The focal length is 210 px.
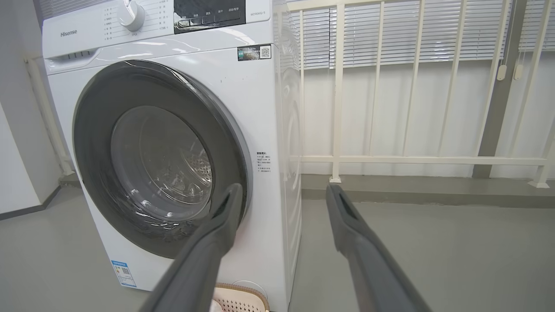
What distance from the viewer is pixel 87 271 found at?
82.7 centimetres

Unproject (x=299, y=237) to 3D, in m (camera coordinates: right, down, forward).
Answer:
(0.102, 0.329, 0.864)

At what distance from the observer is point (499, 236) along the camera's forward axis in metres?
0.867

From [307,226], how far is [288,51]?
2.590ft

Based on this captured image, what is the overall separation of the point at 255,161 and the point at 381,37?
1.086 m

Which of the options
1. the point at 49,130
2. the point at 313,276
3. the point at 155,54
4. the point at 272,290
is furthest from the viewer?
the point at 49,130

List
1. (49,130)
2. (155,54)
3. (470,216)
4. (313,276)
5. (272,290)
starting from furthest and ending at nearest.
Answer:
1. (49,130)
2. (470,216)
3. (313,276)
4. (272,290)
5. (155,54)

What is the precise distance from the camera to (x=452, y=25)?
999 millimetres

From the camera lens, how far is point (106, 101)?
1.579 feet

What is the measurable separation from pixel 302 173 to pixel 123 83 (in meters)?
1.172

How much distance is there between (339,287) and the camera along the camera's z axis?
2.294ft

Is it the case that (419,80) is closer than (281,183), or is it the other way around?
(281,183)

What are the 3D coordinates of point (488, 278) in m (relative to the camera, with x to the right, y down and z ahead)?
(0.730, 0.414, 0.676)

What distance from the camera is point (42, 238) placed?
107.3 cm

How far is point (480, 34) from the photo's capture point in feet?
3.139

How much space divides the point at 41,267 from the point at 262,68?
4.103 ft

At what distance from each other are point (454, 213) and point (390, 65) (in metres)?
0.862

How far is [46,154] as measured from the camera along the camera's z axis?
60.76 inches

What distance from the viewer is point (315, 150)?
1.378m

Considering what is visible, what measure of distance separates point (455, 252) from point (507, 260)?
169mm

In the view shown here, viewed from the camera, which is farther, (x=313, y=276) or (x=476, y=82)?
(x=476, y=82)

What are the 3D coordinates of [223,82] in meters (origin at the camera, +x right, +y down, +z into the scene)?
(-0.107, -0.155, 0.440)

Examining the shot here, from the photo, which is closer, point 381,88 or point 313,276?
point 313,276
